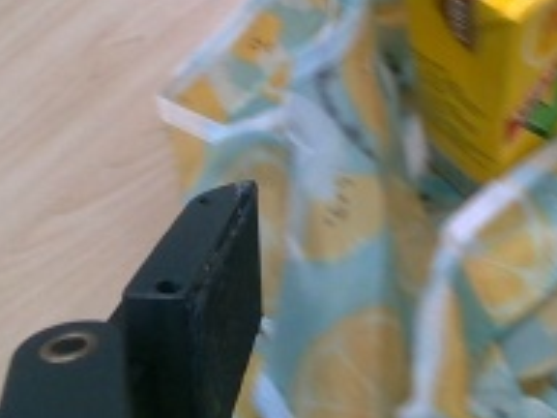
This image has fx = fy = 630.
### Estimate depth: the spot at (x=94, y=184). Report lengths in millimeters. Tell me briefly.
The distance between the lens and the spot at (x=94, y=184) is 288 mm.

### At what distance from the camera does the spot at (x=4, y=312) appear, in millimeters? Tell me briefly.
The z-distance from the camera to the spot at (x=4, y=312) is 269 mm.

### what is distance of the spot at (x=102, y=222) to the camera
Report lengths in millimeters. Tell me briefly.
The spot at (x=102, y=222) appears at a camera distance of 277 mm.

